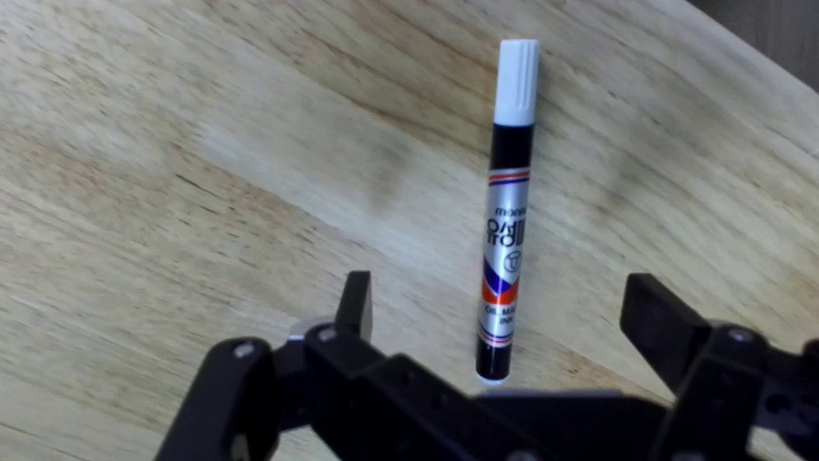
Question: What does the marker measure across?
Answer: Around 15 mm across.

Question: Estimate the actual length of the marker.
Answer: Approximately 143 mm.

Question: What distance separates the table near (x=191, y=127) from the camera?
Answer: Approximately 187 mm.

